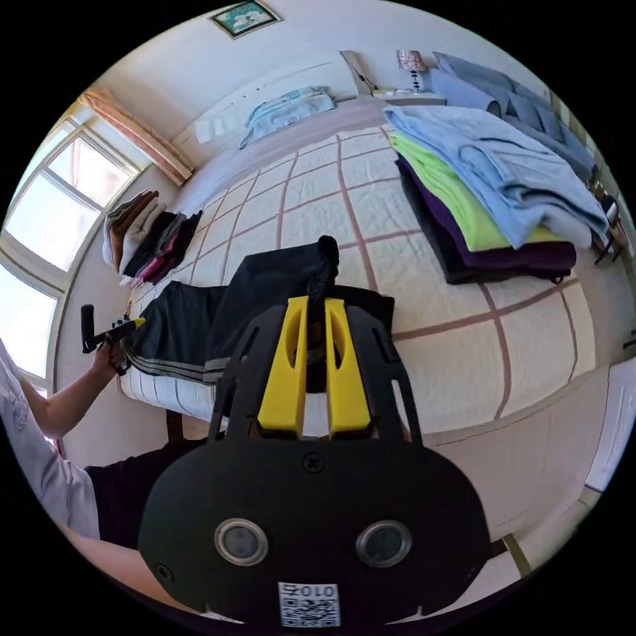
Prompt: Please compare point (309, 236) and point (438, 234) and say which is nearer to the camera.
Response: point (438, 234)

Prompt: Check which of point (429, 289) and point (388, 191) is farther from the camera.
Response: point (388, 191)

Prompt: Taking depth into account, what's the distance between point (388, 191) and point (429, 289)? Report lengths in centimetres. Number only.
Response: 26.4

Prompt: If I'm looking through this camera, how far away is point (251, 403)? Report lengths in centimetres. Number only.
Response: 6.5

